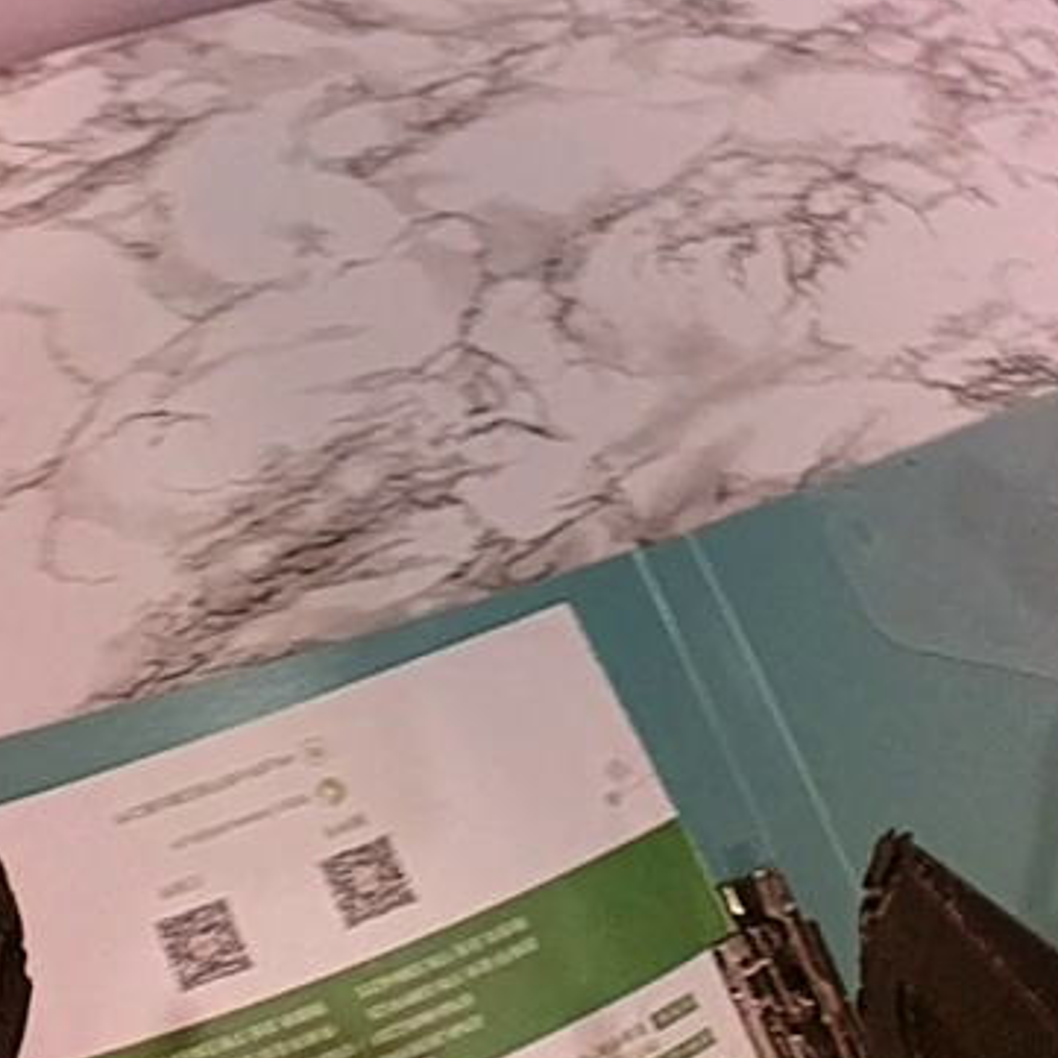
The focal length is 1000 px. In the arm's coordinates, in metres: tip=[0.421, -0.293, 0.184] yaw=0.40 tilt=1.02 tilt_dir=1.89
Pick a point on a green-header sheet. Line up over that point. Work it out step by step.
Green-header sheet: at (359, 892)
Going straight down, the gripper lands at: (355, 961)
Gap right in the image ≈ 0.001 m
Gap up in the image ≈ 0.019 m
Image right, in the arm's axes = (cos(yaw), sin(yaw)) = (cos(0.40), sin(0.40)) = (0.921, 0.389)
Image up, in the arm's axes = (-sin(yaw), cos(yaw)) = (-0.389, 0.921)
Move = gap right × image right + gap up × image up = 0.001 × (0.921, 0.389) + 0.019 × (-0.389, 0.921) = (-0.006, 0.018) m
Target = tip + move = (0.421, -0.293) + (-0.006, 0.018) = (0.415, -0.275) m
Distance to move = √((-0.006)² + 0.018²) = 0.019 m
Lined up before the move (within 0.02 m)? 0.019 < 0.02, so yes
